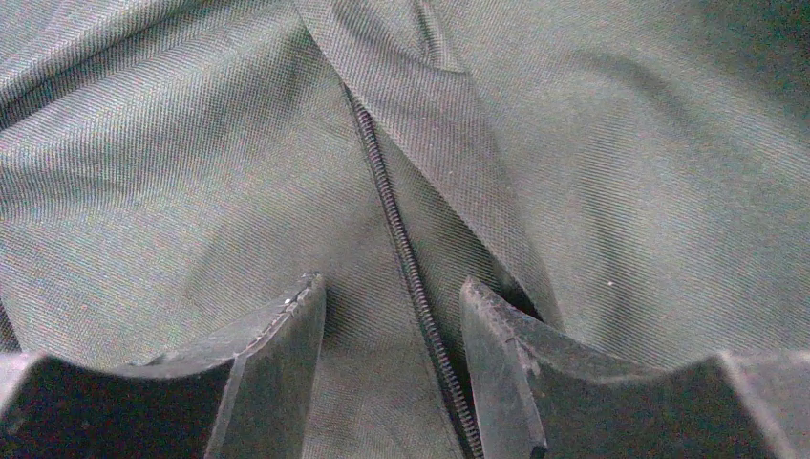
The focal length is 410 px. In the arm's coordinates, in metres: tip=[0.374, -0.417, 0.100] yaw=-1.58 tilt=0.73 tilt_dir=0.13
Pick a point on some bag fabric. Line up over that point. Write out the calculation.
Bag fabric: pixel (191, 143)
Where the gripper would land: (391, 280)
Gap right in the image ≈ -0.075 m
Gap up in the image ≈ 0.049 m
Image right, in the arm's axes = (cos(yaw), sin(yaw)) = (cos(-1.58), sin(-1.58)) = (-0.009, -1.000)
Image up, in the arm's axes = (-sin(yaw), cos(yaw)) = (1.000, -0.009)
Move = gap right · image right + gap up · image up = -0.075 · (-0.009, -1.000) + 0.049 · (1.000, -0.009) = (0.050, 0.075) m
Goal = tip + move = (0.374, -0.417) + (0.050, 0.075) = (0.424, -0.342) m
Length of the move = √(0.050² + 0.075²) = 0.090 m
Lined up to begin with (within 0.02 m)? 0.090 ≥ 0.02, so no
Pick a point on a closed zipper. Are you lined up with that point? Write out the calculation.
Closed zipper: pixel (396, 229)
Where the gripper would land: (391, 280)
Gap right in the image ≈ 0.002 m
Gap up in the image ≈ 0.018 m
Image right, in the arm's axes = (cos(yaw), sin(yaw)) = (cos(-1.58), sin(-1.58)) = (-0.009, -1.000)
Image up, in the arm's axes = (-sin(yaw), cos(yaw)) = (1.000, -0.009)
Move = gap right · image right + gap up · image up = 0.002 · (-0.009, -1.000) + 0.018 · (1.000, -0.009) = (0.018, -0.002) m
Goal = tip + move = (0.374, -0.417) + (0.018, -0.002) = (0.392, -0.419) m
Length of the move = √(0.018² + (-0.002)²) = 0.018 m
Lined up (within 0.02 m)? 0.018 < 0.02, so yes
